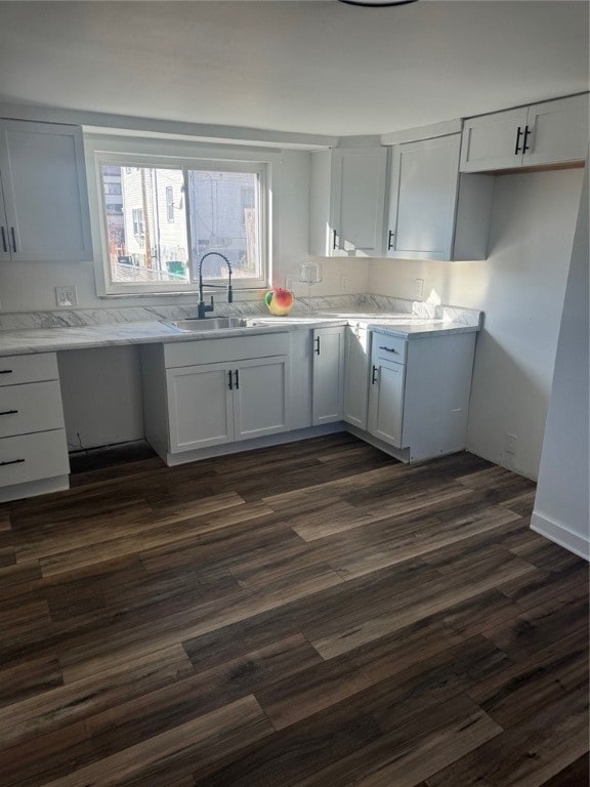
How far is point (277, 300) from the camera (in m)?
4.102
